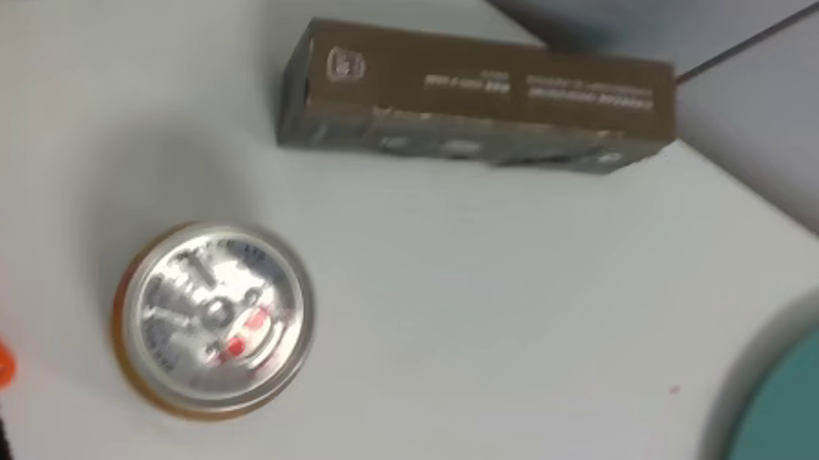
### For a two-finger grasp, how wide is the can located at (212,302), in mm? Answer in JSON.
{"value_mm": 61}

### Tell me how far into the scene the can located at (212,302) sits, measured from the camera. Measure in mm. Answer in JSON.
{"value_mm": 361}

